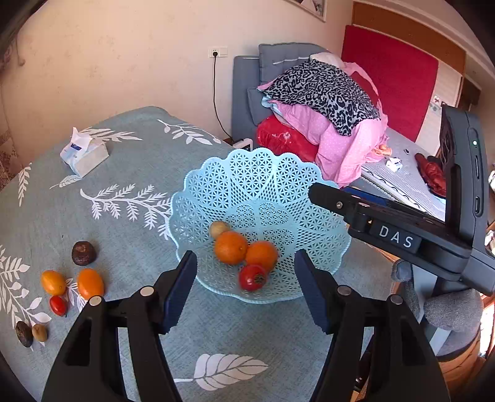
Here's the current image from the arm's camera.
| the red tomato est. width | 2.8cm |
| closer to camera (the red tomato vs the light blue lattice basket) | The red tomato |
| the leaf-patterned blue tablecloth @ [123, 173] vs the small tan fruit nearer | The small tan fruit |
